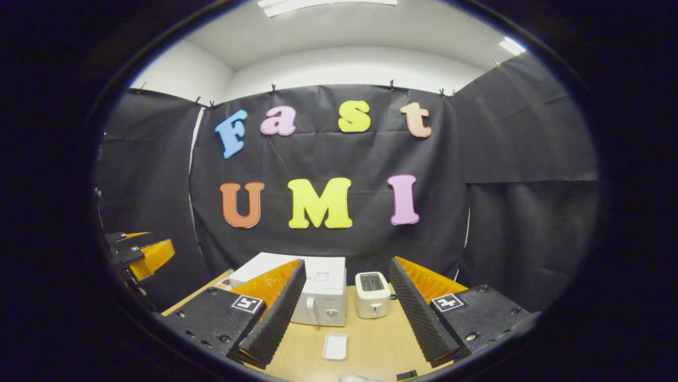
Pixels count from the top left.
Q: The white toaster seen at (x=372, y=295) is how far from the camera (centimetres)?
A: 52.6 cm.
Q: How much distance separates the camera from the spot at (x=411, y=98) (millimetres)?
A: 922 mm.
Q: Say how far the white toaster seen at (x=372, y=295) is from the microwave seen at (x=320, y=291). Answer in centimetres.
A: 21.5 cm.
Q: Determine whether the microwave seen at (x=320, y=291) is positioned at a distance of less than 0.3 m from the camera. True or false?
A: False.
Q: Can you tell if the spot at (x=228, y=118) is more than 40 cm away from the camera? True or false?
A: True.
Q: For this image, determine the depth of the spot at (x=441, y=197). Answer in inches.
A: 34.7 in.
